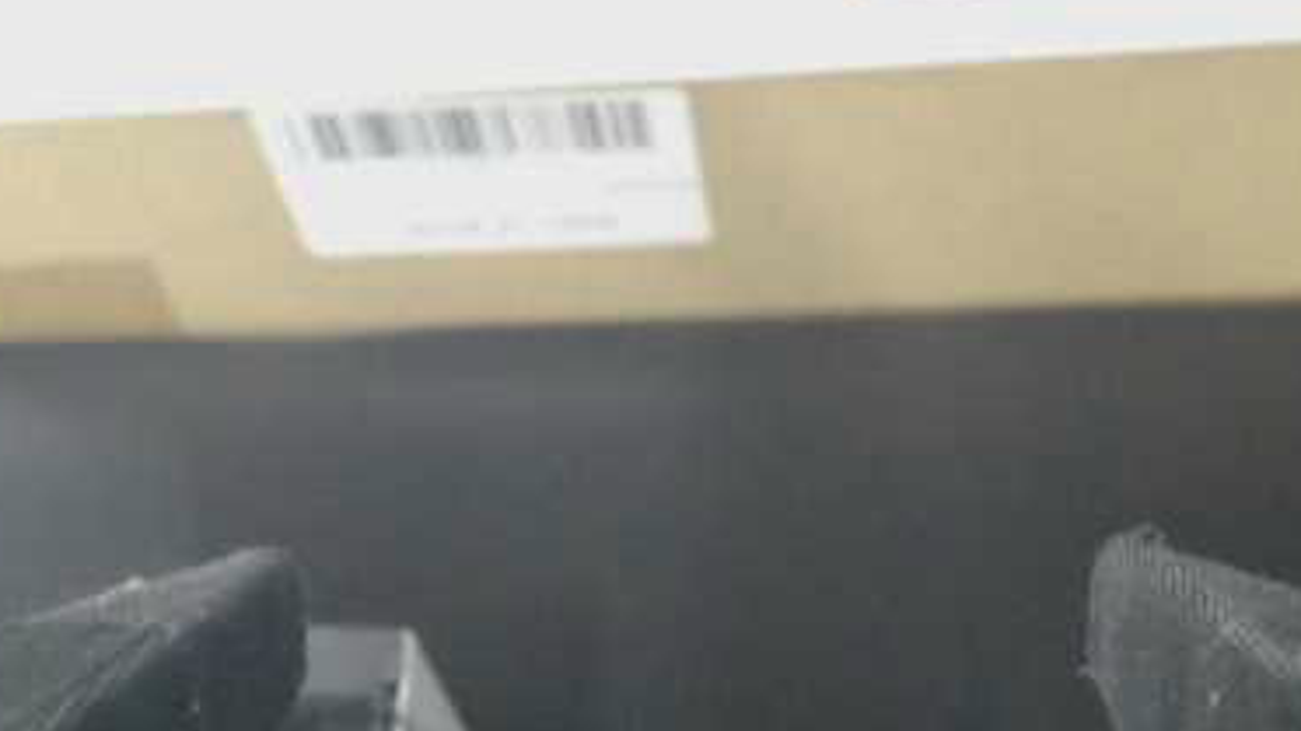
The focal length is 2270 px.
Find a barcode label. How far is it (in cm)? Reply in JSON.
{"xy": [484, 166], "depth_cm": 36.5}
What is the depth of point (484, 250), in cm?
38.6
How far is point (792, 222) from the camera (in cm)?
37.7
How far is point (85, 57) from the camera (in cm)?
31.6
